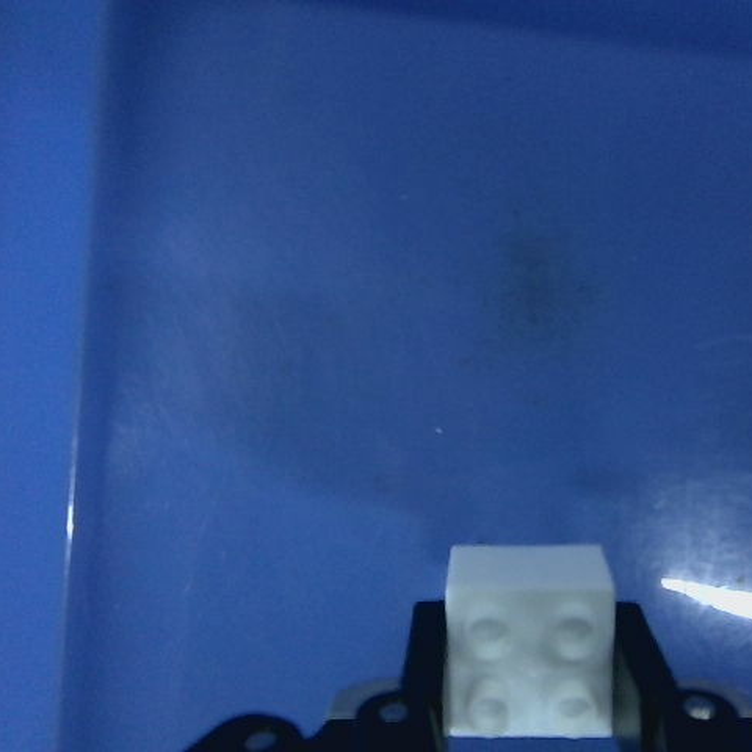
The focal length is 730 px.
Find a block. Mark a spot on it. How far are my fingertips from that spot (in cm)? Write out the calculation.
Where the fingertips would meet: pixel (533, 639), depth ≈ 16.0 cm
Block: pixel (530, 610), depth ≈ 13.3 cm
Forward = object depth - fingertip depth = 13.3 - 16.0 = -2.7 cm
Right of the fingertips ≈ -0.3 cm
Down from the fingertips ≈ -1.5 cm
Straight-line distance = sqrt(forward^2 + right^2 + down^2) = sqrt((-2.7)^2 + (-0.3)^2 + (-1.5)^2) = 3.1 cm
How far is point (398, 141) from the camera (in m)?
0.174
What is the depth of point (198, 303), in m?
0.182
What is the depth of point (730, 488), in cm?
18.1
